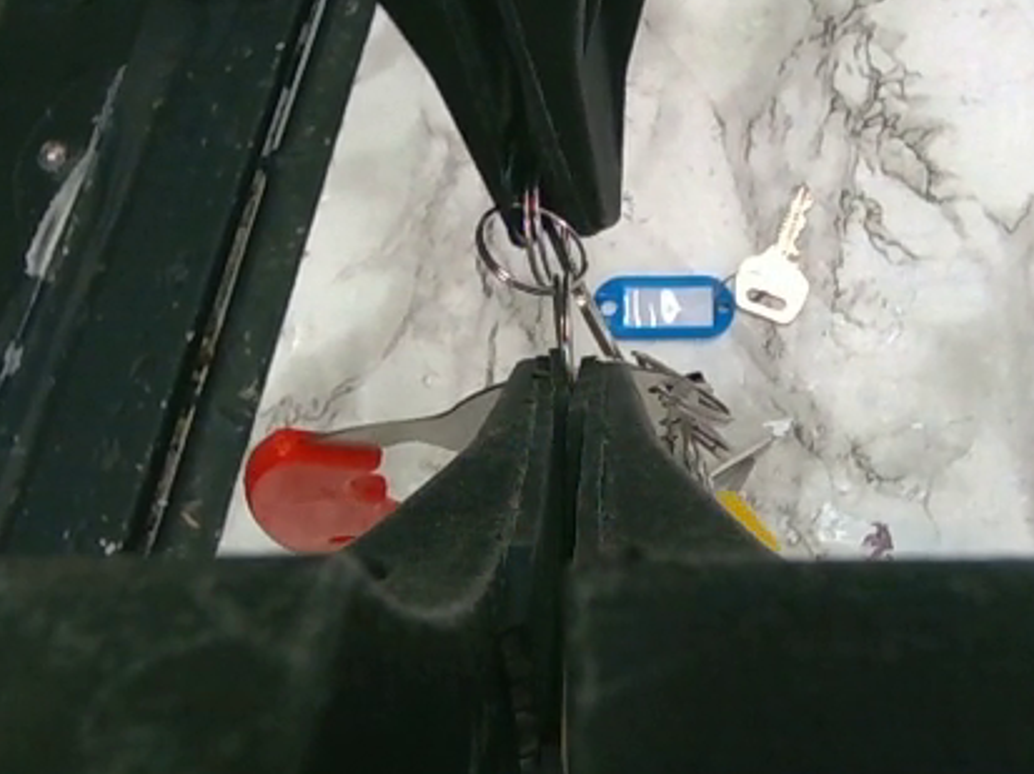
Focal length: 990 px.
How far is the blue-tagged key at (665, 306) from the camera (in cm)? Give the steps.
Real size: about 2.2 cm
Edges: (665, 276), (665, 339)
Apparent size = 339 - 276 = 63 px
Depth = focal length * real size / apparent size = 990 * 2.2 / 63 = 34.6 cm
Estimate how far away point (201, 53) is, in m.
0.39
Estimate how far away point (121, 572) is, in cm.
3.3
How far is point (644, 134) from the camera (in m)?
0.37
